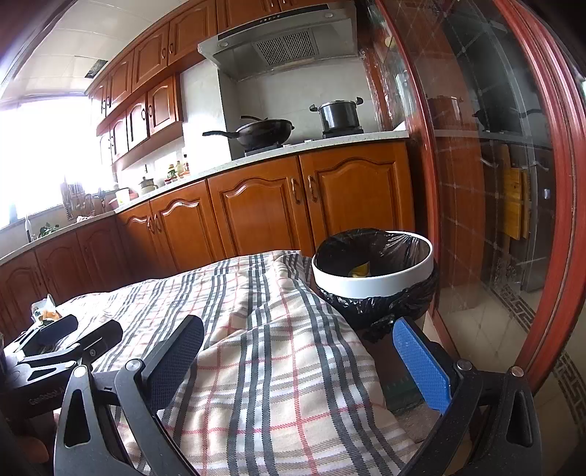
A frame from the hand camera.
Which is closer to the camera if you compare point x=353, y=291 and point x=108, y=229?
point x=353, y=291
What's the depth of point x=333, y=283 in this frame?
around 290 millimetres
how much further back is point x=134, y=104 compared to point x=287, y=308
around 818 millimetres
